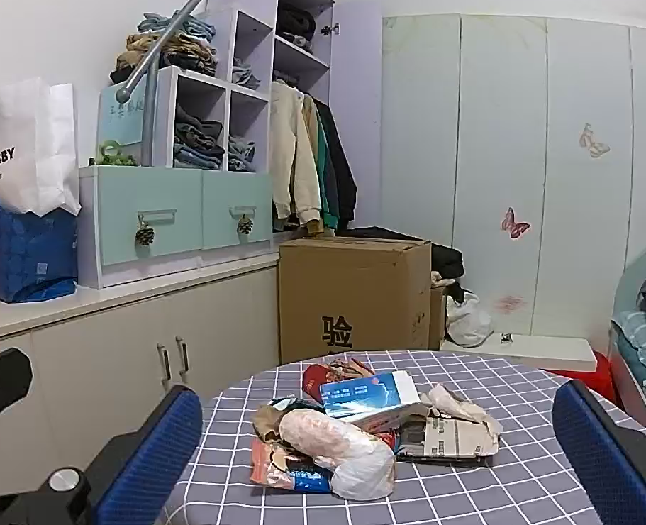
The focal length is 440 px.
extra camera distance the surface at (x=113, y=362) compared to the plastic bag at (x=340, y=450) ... 50.3 centimeters
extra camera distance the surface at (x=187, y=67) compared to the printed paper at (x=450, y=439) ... 77.1 centimeters
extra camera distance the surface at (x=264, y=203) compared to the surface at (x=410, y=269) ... 23.0 centimeters
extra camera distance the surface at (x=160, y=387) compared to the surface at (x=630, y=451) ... 96.3 centimeters
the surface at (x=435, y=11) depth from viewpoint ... 180.6 centimeters
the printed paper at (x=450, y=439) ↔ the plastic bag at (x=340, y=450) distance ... 13.0 centimeters
